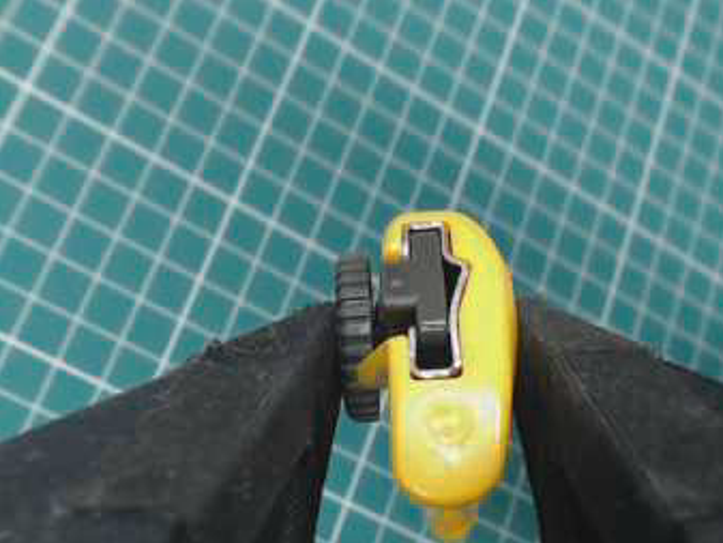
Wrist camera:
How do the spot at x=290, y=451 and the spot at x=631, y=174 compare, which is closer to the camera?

The spot at x=290, y=451

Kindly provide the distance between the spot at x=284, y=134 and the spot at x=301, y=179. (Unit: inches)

0.4 inches

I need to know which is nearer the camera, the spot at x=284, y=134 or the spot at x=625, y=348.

The spot at x=625, y=348

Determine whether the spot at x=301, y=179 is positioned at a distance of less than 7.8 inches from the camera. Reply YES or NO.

NO

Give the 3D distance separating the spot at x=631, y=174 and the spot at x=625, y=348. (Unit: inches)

8.7 inches

